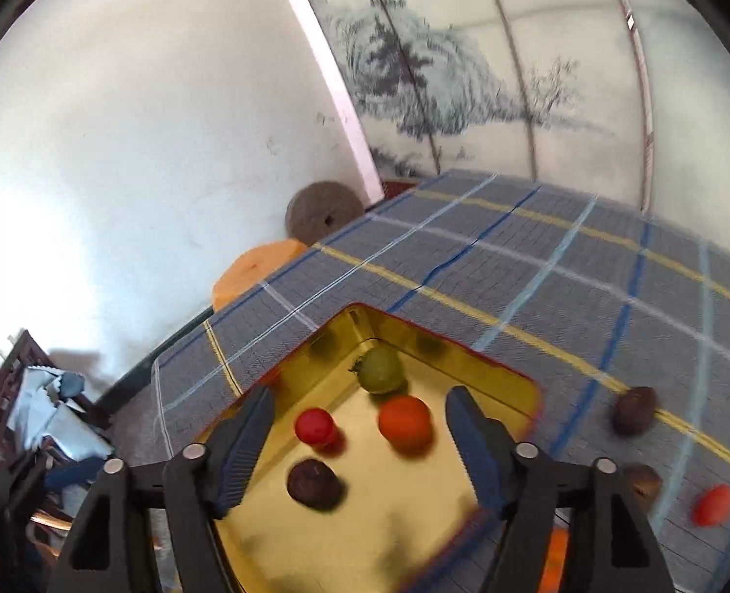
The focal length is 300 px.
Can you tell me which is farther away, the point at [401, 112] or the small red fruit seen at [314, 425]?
The point at [401, 112].
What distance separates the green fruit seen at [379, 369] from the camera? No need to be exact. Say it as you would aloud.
Twenty-two centimetres.
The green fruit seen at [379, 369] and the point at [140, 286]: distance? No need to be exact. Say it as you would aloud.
One hundred sixty centimetres.
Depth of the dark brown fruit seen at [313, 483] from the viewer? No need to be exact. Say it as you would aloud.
Sixteen centimetres.
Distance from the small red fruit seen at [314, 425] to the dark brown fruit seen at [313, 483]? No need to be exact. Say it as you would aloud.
Four centimetres.
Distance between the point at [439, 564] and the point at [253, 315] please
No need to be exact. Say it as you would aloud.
Thirty-six centimetres.
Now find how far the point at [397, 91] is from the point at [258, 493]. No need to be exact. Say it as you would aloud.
One hundred forty-eight centimetres.
